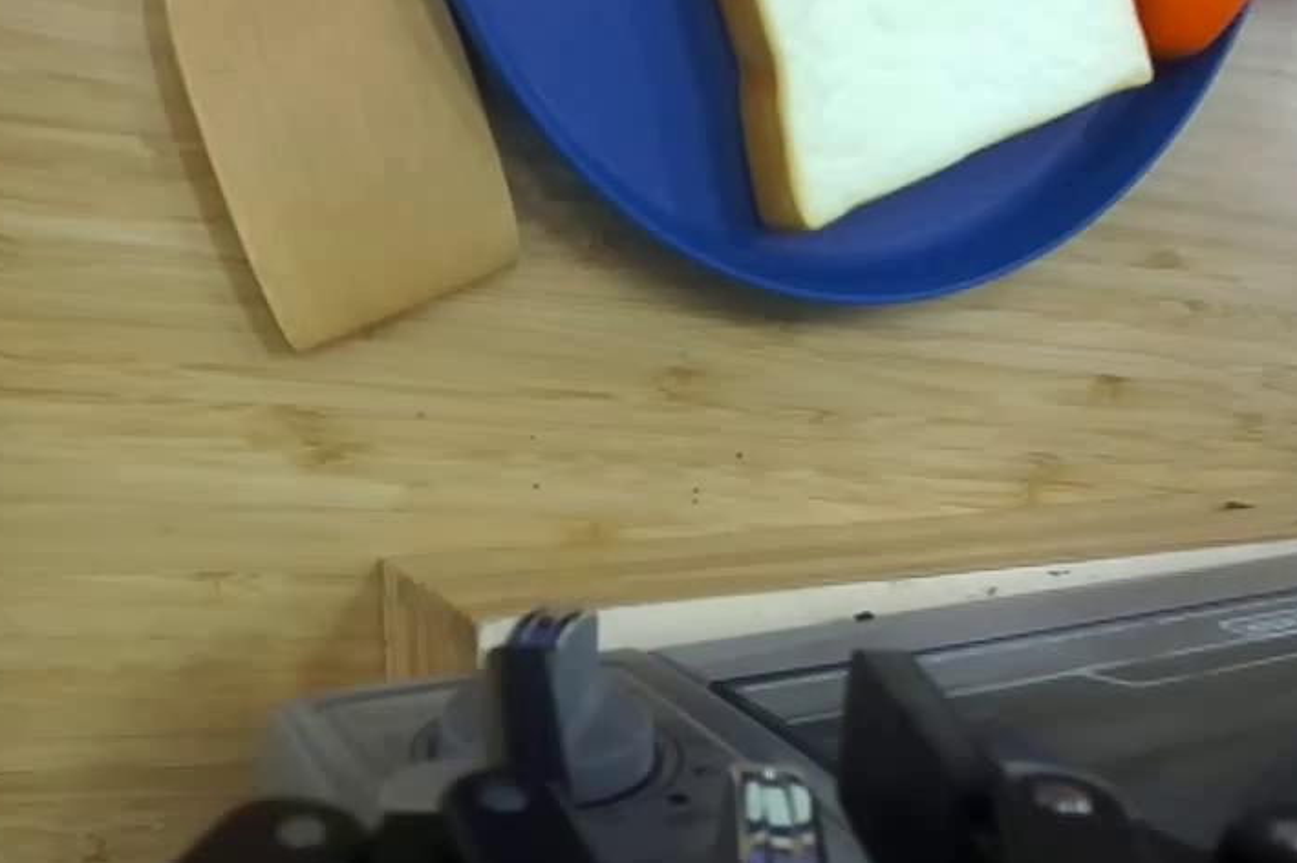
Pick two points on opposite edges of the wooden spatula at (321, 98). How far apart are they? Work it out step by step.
Physical size ≈ 6.1 cm
Edge pixels: (205, 139), (462, 49)
Apparent size = √((462 − 205)² + (139 − 49)²) = 272 px
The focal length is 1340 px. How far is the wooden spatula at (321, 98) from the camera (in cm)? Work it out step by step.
Depth = focal length × physical size / apparent size = 1340 × 6.1 / 272 = 30.1 cm
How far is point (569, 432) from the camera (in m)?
0.334
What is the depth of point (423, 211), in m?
0.300
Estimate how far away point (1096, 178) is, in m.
0.356
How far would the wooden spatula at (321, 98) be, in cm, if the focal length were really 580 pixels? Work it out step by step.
Depth = focal length × physical size / apparent size = 580 × 6.1 / 272 = 13.0 cm
